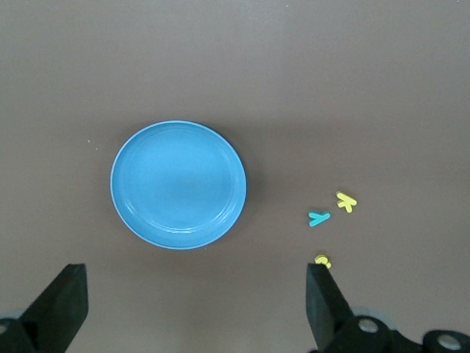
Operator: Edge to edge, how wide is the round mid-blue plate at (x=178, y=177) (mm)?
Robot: Approximately 197 millimeters.
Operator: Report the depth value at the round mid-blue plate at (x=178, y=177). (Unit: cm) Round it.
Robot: Approximately 56 centimeters.
